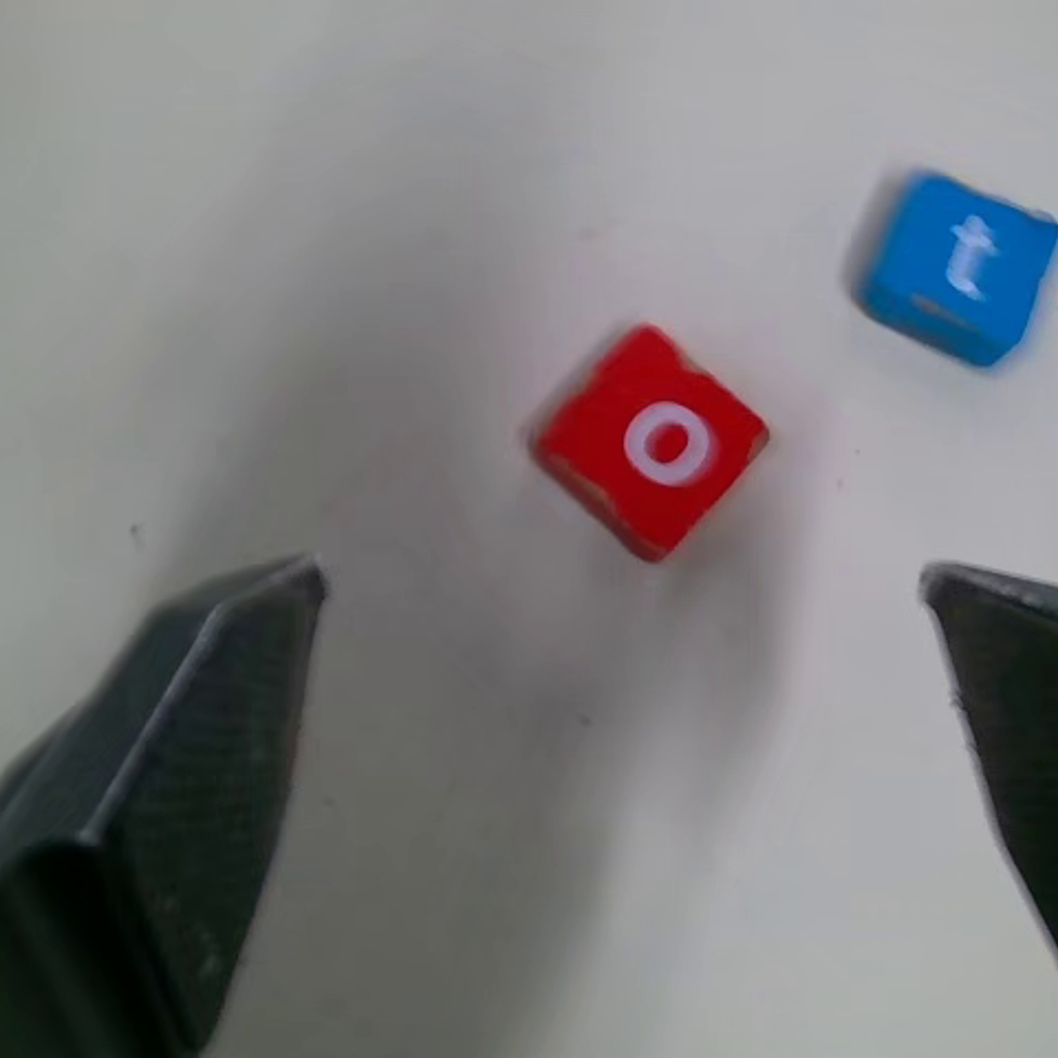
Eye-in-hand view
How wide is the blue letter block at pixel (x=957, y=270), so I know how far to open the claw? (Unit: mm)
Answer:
approximately 30 mm
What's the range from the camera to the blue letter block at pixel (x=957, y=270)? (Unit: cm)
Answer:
approximately 16.0 cm
